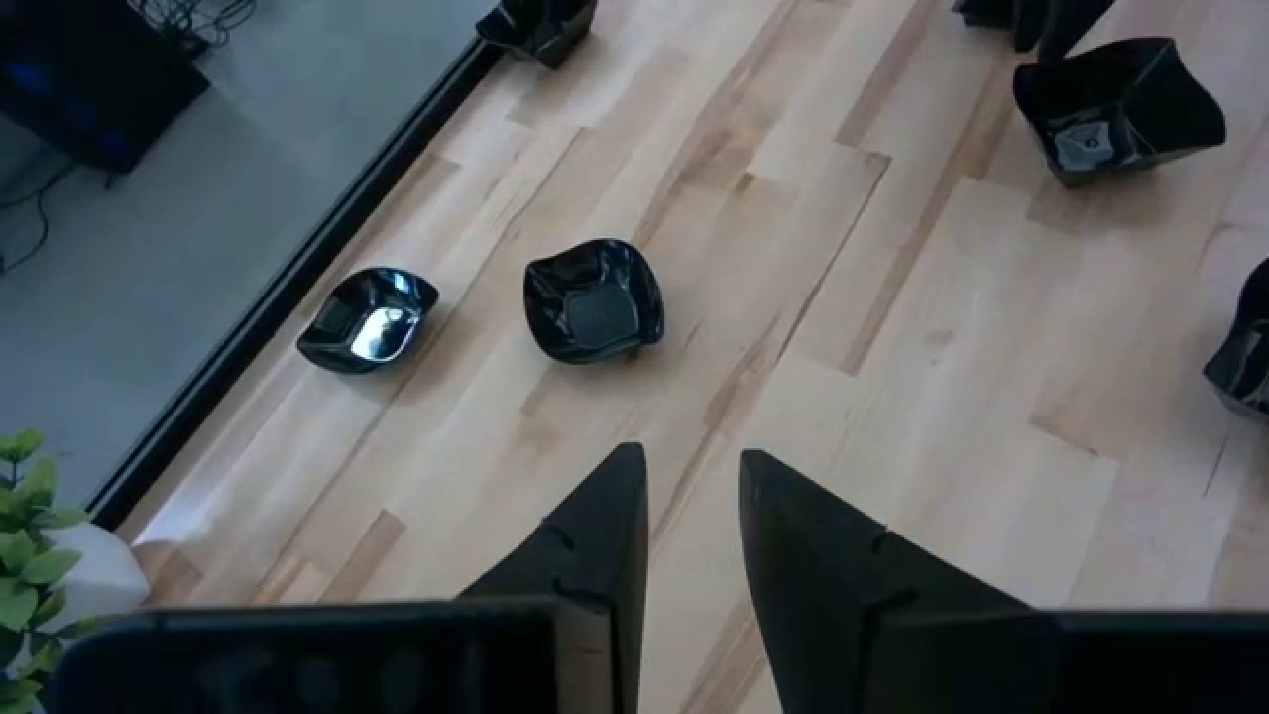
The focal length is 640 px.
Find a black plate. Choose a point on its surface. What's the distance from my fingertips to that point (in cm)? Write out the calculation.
Where the fingertips would meet: pixel (699, 475), depth ≈ 11.0 cm
Black plate: pixel (591, 294), depth ≈ 42.1 cm
Forward = object depth - fingertip depth = 42.1 - 11.0 = 31.1 cm
Right of the fingertips ≈ -4.2 cm
Down from the fingertips ≈ -6.4 cm
Straight-line distance = √(forward² + right² + down²) = √(31.1² + (-4.2)² + (-6.4)²) = 32.0 cm
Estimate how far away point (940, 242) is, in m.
0.386
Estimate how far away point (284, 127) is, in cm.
210.4
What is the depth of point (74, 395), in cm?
181.9
